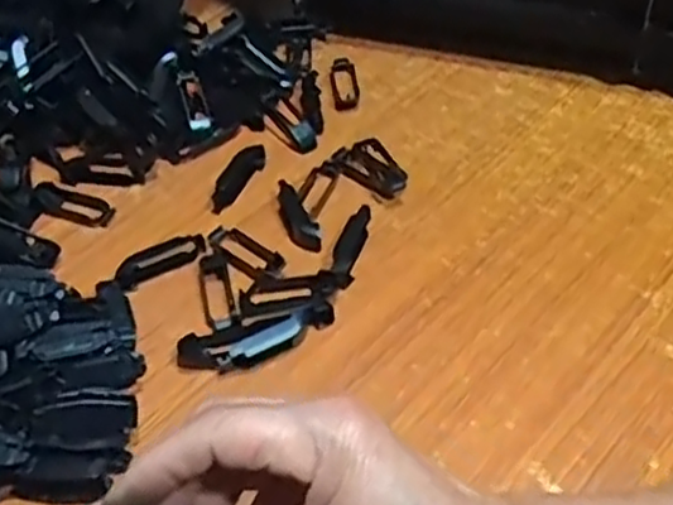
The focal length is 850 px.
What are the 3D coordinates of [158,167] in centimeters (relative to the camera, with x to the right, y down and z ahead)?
(-11.9, -5.7, 56.6)

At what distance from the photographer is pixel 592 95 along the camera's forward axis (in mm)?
585

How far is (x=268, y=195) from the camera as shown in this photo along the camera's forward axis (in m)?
0.55

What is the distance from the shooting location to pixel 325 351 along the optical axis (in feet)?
1.51

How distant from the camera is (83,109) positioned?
0.57 metres

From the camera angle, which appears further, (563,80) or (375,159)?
(563,80)

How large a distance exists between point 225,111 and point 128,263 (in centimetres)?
14.5

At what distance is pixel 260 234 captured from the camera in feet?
1.69

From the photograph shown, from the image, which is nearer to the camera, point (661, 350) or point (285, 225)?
point (661, 350)

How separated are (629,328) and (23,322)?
31.8 cm

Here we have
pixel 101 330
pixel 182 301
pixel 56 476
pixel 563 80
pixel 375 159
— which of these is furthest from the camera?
pixel 563 80

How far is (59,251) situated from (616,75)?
0.39m

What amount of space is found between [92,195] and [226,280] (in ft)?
0.41

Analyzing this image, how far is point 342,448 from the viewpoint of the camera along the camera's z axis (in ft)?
0.90

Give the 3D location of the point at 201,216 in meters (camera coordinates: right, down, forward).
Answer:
(-0.085, -0.023, 0.535)

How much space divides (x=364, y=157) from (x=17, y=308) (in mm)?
232

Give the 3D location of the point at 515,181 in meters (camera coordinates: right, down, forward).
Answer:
(0.114, -0.045, 0.540)

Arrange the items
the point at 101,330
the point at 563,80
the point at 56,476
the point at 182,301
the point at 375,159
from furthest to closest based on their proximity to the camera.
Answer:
the point at 563,80
the point at 375,159
the point at 182,301
the point at 101,330
the point at 56,476

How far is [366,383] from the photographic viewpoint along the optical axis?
44.8cm

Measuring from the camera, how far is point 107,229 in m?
0.53

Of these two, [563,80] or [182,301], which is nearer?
[182,301]

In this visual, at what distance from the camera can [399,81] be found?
616mm

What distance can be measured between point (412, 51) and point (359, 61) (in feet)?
0.13
